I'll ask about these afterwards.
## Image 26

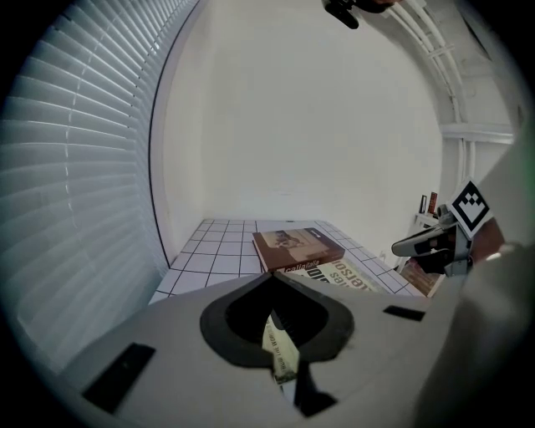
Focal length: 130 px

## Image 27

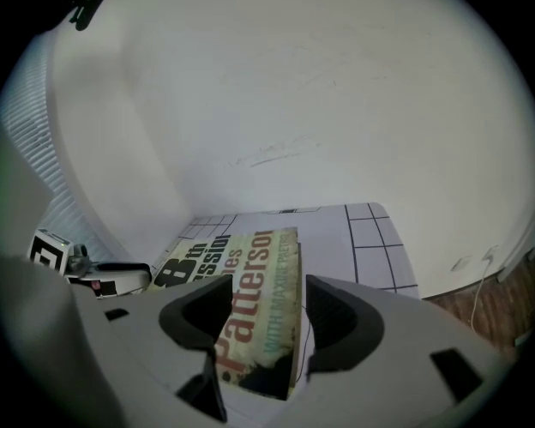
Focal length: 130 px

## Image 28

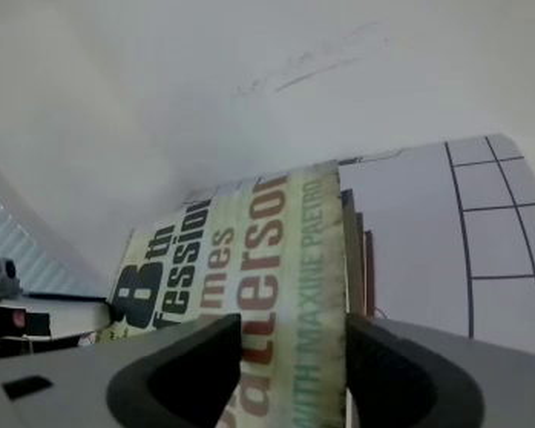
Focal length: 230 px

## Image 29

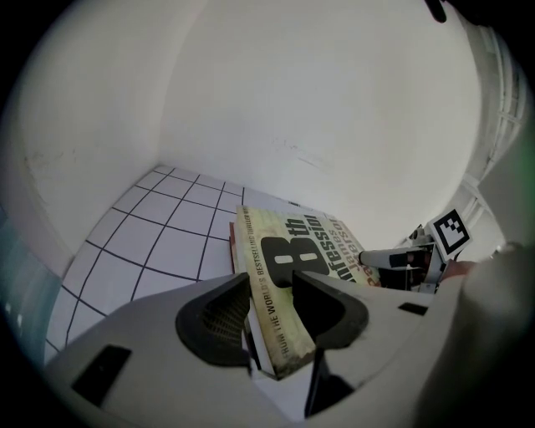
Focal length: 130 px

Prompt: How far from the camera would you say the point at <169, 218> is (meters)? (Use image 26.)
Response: 0.257 m

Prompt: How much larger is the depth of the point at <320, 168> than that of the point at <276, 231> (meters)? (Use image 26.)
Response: 0.140 m

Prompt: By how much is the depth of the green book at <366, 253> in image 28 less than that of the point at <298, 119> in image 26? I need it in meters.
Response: 0.266 m

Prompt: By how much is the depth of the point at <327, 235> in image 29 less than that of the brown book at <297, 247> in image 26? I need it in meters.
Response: 0.138 m

